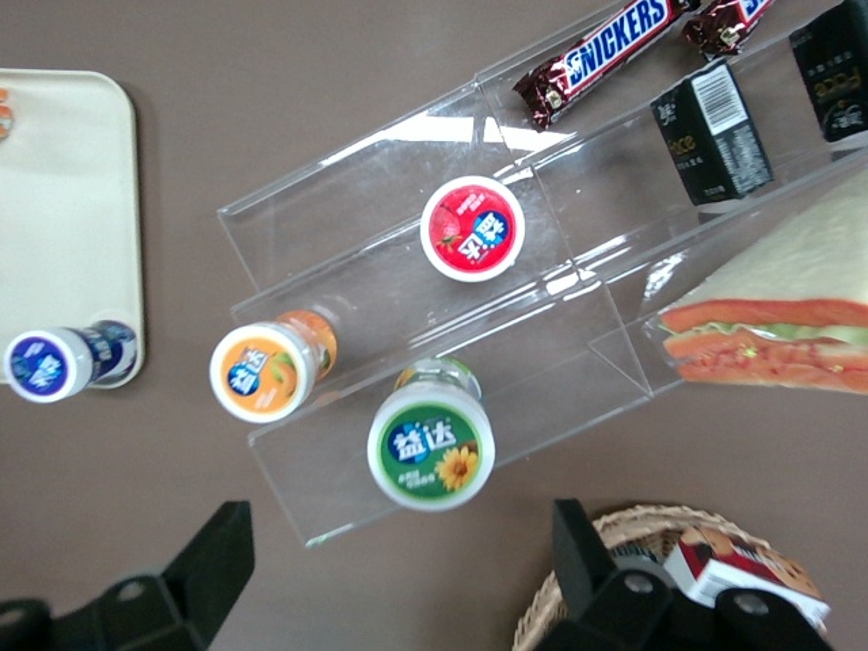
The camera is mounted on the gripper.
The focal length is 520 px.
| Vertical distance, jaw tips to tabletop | 0.30 m |
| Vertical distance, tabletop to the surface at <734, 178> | 0.14 m |
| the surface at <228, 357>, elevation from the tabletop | 0.17 m |
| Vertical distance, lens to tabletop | 0.44 m |
